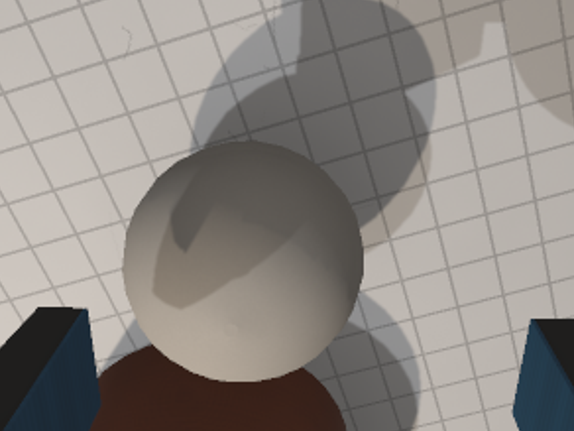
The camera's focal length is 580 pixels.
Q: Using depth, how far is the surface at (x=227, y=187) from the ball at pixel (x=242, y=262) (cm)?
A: 1.9
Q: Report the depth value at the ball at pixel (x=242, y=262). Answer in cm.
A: 13.3
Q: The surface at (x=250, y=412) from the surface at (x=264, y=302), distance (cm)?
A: 7.1
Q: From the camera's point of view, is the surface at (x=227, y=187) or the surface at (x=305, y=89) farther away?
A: surface at (x=305, y=89)
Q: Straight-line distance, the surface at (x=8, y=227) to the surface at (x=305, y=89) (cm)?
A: 11.2
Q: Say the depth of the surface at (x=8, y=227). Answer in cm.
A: 20.4
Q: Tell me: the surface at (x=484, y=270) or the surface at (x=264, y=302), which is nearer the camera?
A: surface at (x=264, y=302)
